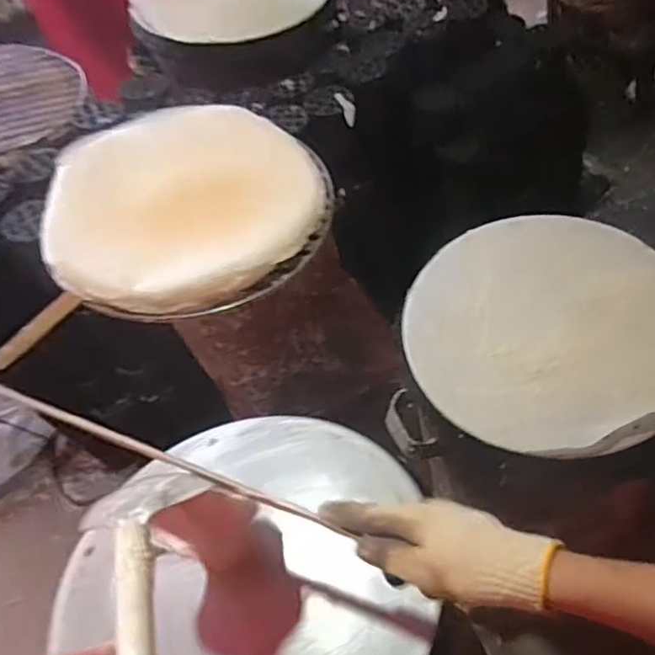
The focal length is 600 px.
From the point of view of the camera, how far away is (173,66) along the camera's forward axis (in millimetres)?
1498

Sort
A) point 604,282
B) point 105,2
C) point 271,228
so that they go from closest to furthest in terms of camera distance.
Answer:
point 604,282
point 271,228
point 105,2

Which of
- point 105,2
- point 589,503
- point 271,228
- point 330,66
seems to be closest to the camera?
point 271,228

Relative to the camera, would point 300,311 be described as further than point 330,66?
No

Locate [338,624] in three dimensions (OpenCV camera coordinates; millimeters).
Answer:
(13, 293, 577)

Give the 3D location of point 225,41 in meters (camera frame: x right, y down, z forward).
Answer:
(-0.198, -0.619, 1.504)

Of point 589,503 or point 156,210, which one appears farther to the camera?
point 589,503

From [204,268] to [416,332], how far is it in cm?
28.2

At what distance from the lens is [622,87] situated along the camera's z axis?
1.980 metres

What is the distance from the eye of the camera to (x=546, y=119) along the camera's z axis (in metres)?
1.593

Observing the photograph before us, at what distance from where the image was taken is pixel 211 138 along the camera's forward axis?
1.001 meters

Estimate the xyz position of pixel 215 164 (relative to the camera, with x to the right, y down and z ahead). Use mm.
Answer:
(-145, -228, 972)

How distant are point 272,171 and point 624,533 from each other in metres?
0.932

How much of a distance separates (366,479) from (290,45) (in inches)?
45.80

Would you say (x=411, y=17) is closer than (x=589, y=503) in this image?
No

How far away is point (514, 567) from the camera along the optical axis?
1.195 feet

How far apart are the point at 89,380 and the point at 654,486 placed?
4.050 ft

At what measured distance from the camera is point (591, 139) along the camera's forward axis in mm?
2085

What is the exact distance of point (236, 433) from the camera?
73.7 centimetres

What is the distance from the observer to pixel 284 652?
56.7cm

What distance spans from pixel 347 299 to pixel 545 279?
461mm

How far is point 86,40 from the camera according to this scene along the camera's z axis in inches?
73.66

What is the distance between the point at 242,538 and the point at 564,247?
0.566m
